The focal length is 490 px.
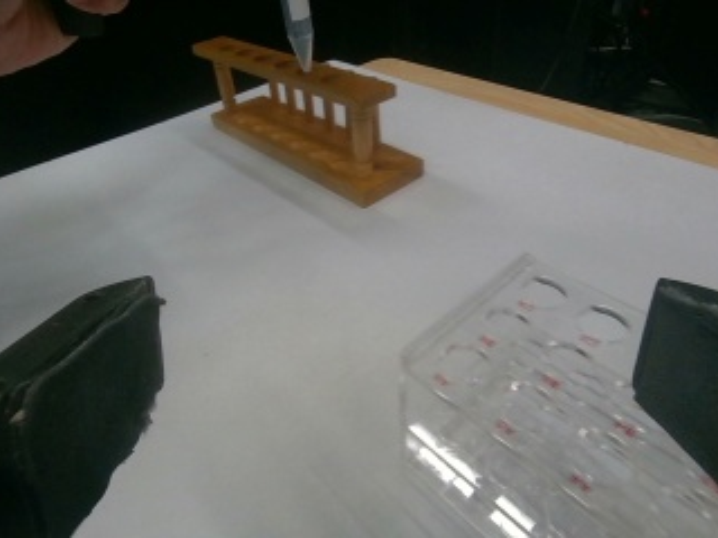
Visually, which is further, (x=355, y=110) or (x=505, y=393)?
(x=355, y=110)

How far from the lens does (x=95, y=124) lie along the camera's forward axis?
93.6cm

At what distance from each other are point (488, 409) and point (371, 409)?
0.094 m

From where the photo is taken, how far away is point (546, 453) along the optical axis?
0.462 feet

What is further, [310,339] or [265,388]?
[310,339]

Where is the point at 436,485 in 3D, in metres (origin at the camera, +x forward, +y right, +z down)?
(0.206, 0.032, 0.091)

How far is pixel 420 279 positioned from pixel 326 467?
0.437 feet

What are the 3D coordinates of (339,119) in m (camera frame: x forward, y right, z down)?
(0.503, -0.020, -0.154)

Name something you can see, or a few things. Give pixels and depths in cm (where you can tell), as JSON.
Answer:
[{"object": "clear plastic rack", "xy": [546, 427]}, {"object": "wooden rack", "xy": [310, 119], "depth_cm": 46.9}]

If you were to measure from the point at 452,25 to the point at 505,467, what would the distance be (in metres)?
1.607

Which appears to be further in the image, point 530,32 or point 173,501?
point 530,32

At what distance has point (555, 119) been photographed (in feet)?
1.665

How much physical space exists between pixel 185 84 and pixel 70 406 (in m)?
1.125

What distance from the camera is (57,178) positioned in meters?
0.454

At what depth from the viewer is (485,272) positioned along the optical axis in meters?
0.307

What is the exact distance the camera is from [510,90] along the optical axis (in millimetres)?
579

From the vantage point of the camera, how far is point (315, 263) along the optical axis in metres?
0.326

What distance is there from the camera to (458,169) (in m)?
0.409
